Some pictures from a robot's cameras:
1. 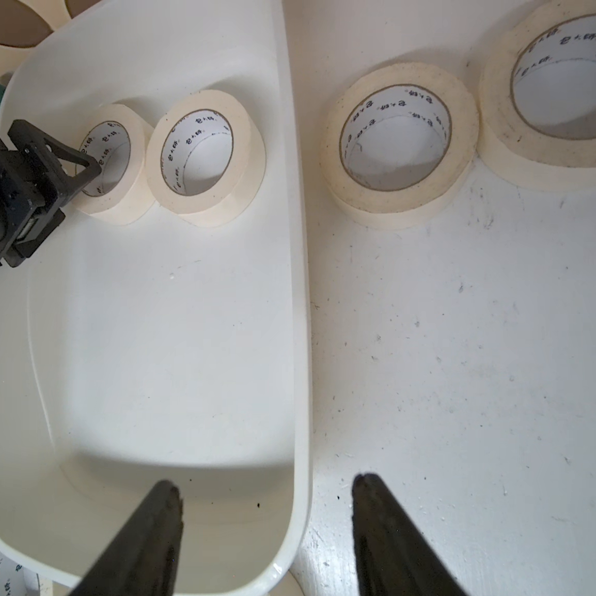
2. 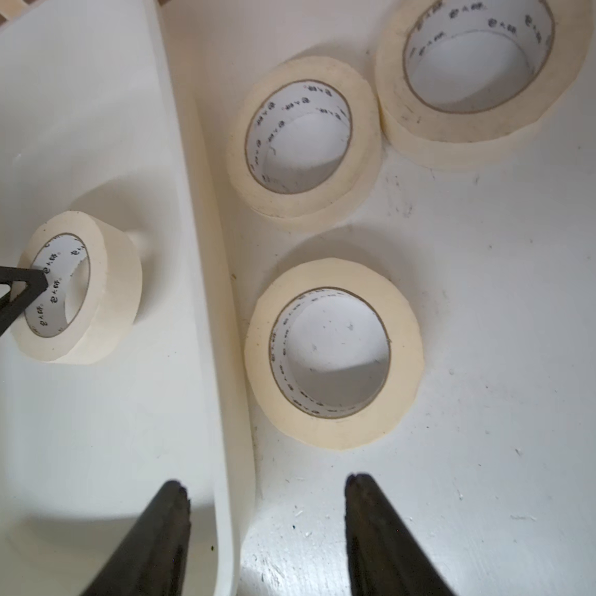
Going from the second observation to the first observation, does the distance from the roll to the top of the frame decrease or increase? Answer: decrease
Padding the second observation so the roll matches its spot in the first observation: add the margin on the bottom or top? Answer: bottom
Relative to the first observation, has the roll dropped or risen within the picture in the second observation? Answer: dropped
